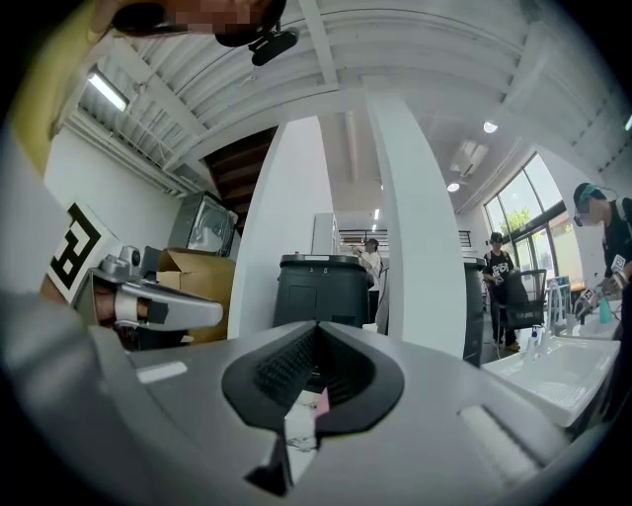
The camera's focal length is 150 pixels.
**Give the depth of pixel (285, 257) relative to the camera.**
Approximately 81.7 centimeters.

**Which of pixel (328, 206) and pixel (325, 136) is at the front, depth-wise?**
Pixel (328, 206).

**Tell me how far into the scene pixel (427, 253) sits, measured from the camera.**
Approximately 38.7 centimeters.

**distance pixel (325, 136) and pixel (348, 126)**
Approximately 84.8 centimeters.

